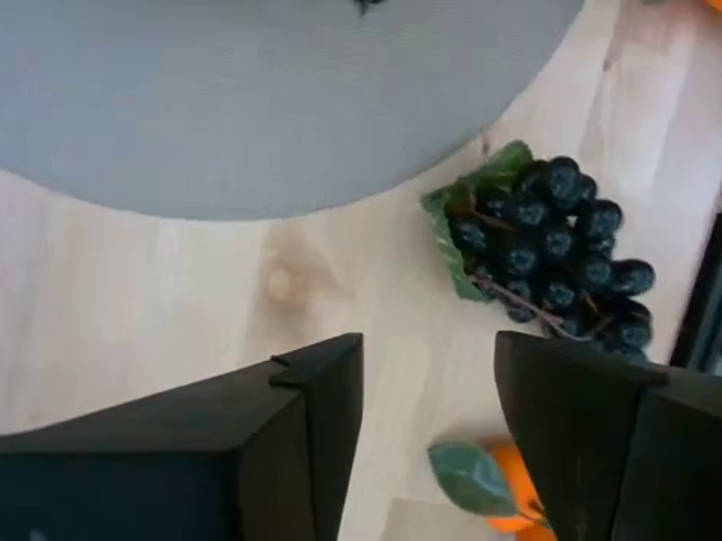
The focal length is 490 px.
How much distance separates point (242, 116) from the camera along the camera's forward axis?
0.758 feet

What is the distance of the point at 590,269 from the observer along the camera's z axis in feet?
0.703

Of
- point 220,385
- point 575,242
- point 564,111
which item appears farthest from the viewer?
point 564,111

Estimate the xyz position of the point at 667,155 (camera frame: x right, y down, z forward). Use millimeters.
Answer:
(188, -71, 289)

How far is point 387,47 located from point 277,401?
0.747 feet

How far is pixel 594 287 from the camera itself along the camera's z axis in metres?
0.218

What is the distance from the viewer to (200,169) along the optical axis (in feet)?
0.752

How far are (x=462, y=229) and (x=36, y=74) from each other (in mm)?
196

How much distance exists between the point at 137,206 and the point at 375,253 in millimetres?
114

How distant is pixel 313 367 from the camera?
7.2cm

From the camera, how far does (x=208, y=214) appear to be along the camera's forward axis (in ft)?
0.761

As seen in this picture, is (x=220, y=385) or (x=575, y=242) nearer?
(x=220, y=385)

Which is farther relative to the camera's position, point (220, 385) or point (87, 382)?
point (87, 382)

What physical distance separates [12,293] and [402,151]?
0.627ft

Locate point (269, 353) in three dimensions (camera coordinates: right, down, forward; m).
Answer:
(-0.045, 0.042, 0.246)

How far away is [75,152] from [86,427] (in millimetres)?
208

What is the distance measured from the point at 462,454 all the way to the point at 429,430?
0.072ft

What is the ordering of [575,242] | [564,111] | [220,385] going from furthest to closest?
[564,111]
[575,242]
[220,385]

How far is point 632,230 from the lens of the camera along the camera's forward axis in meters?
0.289

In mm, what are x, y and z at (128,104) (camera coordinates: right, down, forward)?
(-103, -74, 220)

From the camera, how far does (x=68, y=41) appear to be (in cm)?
21.3

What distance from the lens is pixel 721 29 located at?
0.926ft

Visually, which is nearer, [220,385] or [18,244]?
[220,385]
